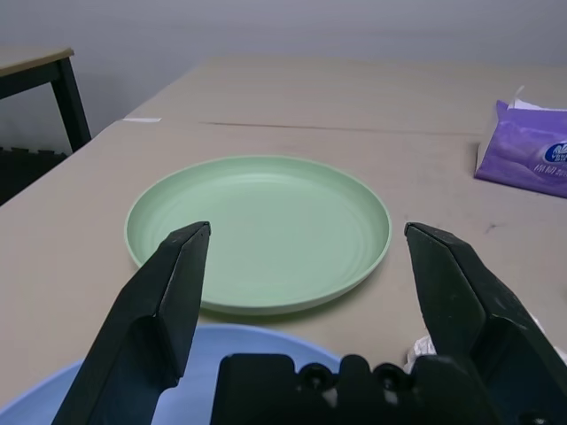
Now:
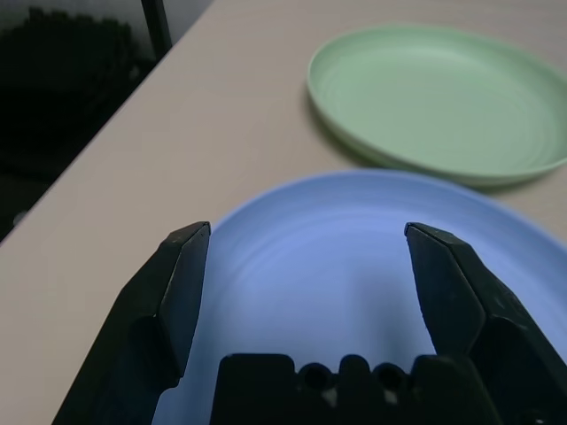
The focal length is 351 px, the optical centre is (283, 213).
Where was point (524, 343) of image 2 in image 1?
on the gripper
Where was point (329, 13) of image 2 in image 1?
[194, 147]
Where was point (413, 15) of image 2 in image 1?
[272, 144]
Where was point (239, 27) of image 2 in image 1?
[102, 164]
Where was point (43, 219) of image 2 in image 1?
out of view
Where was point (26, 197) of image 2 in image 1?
out of view
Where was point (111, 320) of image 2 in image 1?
on the gripper
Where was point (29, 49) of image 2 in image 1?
out of view
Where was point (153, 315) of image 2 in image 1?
on the gripper
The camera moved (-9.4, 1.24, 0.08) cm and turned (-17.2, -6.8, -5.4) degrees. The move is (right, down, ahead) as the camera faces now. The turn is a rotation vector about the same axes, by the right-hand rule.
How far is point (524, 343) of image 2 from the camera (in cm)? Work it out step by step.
In image 1: it moves with the camera, so can't triangulate
Depth ≈ 7.1 cm
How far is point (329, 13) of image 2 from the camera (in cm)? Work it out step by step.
In image 1: (194, 147)
Lens distortion: small
Corrected for the turn = (194, 147) rotated by (17.2, 6.8, 5.4) degrees = (242, 23)
Disparity in x = 242 − 329 = -87 px
Pixels from centre = 242 − 283 = -41 px
Depth = (focal length × move right − pixels from centre × move ahead) ÷ disparity = (351 × (-9.4) − (-41) × 0.08) ÷ (-87) = (-3299.4 − (-3.28)) ÷ (-87) = -3296.12 ÷ (-87) = 37.9 cm
